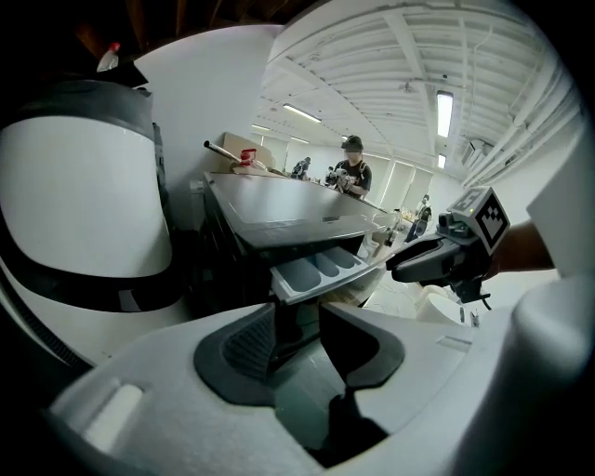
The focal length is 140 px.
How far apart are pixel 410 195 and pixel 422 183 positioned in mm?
669

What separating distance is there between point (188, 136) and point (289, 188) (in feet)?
4.217

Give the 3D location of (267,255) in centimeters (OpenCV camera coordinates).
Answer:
(-3.1, 2.0, 14.2)

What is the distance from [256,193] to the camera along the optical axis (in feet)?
0.984

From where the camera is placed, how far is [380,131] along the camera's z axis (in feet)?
10.724

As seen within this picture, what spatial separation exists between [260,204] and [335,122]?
5.202 metres

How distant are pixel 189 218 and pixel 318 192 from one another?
4.819ft

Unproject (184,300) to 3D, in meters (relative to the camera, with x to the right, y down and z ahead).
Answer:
(-0.337, 0.195, 0.332)

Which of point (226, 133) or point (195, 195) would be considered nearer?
point (195, 195)

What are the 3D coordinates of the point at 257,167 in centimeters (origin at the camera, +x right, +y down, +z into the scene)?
(-26.2, -45.9, 87.1)

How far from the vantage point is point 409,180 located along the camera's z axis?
439.2cm

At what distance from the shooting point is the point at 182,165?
1.011 m

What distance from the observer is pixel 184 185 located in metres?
1.114

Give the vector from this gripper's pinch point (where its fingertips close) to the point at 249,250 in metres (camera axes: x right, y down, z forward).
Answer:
(-0.055, -0.039, 0.025)

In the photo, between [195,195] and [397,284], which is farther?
[397,284]

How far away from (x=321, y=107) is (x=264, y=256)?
4471 millimetres

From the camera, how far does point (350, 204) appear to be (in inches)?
16.90

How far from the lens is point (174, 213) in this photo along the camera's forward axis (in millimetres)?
1159

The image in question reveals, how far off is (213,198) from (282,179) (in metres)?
0.434

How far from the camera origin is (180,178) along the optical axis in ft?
3.465

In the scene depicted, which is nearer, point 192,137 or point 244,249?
point 244,249

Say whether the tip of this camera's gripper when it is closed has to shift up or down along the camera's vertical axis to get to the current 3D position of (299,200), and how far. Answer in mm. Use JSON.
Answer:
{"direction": "up", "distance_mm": 138}

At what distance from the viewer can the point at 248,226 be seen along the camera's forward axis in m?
0.161

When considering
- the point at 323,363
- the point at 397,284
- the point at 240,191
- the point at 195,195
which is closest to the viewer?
the point at 240,191

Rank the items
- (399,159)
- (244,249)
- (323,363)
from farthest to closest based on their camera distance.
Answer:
(399,159)
(323,363)
(244,249)

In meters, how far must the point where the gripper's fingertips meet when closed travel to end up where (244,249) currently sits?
0.077

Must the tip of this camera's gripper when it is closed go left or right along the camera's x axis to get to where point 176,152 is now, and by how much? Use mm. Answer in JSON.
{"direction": "left", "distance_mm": 1093}
